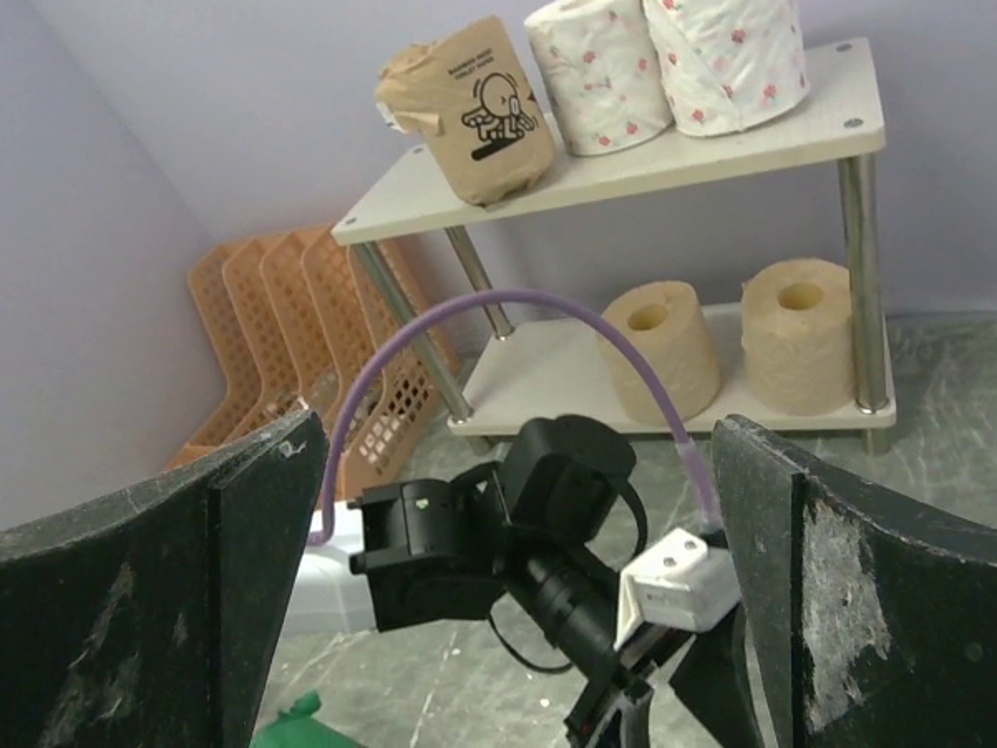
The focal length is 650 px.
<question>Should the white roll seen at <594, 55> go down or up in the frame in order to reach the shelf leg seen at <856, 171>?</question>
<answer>down</answer>
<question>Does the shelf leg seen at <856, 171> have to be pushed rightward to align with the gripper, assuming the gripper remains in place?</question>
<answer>no</answer>
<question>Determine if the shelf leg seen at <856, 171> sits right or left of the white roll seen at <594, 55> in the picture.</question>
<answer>right</answer>
